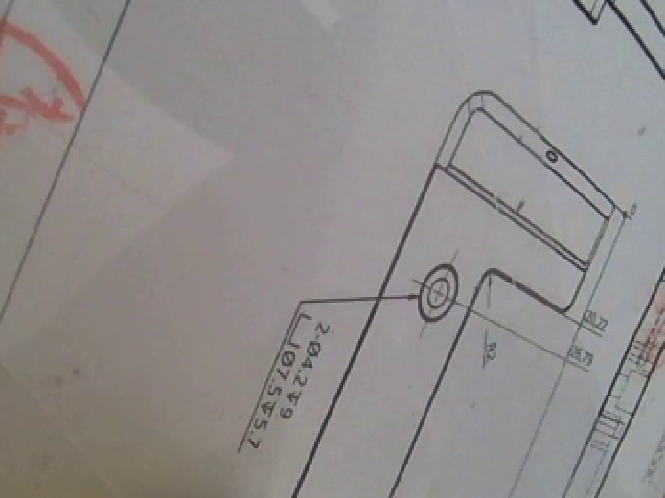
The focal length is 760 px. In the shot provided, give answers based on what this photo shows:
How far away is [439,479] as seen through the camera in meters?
0.12

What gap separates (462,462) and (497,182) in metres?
0.04

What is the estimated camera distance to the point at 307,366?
9.3cm

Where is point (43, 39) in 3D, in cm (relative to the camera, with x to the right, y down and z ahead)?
(-2.5, -1.8, 6.3)

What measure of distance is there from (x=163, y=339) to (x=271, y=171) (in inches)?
0.86

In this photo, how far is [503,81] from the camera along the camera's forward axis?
4.18 inches

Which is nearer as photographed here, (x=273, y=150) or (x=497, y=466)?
(x=273, y=150)

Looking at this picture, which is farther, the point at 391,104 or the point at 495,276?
the point at 495,276

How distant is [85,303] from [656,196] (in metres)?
0.11

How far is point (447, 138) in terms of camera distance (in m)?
0.10

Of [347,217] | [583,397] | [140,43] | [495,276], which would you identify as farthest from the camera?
[583,397]

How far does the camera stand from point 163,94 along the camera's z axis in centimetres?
7.2

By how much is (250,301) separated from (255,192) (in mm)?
13

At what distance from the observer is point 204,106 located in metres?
0.07

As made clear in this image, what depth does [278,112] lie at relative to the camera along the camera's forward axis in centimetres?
8.2

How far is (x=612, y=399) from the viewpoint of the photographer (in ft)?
0.49

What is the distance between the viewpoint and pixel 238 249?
83 mm

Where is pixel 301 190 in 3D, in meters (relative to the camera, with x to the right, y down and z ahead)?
(-0.004, -0.007, 0.086)

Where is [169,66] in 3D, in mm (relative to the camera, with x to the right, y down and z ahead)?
(-16, -18, 72)

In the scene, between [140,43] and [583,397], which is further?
[583,397]

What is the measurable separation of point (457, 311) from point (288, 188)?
3.8 centimetres

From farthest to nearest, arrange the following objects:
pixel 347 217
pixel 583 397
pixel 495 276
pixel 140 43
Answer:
pixel 583 397, pixel 495 276, pixel 347 217, pixel 140 43
